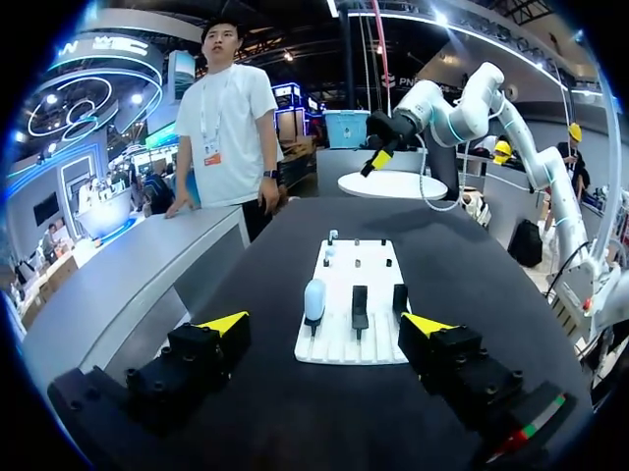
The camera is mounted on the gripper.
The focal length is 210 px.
Which is the closer of the two, the board at 373,280 or the case at 314,297?
The case.

Which is the closer of the two, point 436,178 or point 347,401?
Point 347,401.

Which is the closer of the two, point 322,152 or point 474,335?
Point 474,335.

Which is the closer of the two, point 223,330 or point 413,129?
Point 223,330.

Find the distance between the board at 373,280 and the case at 314,297. Report lengths in millimeters.
136 mm.

How long would a straight line from point 223,330 to point 482,162 be? Report lengths in millimeters.
3130 mm.

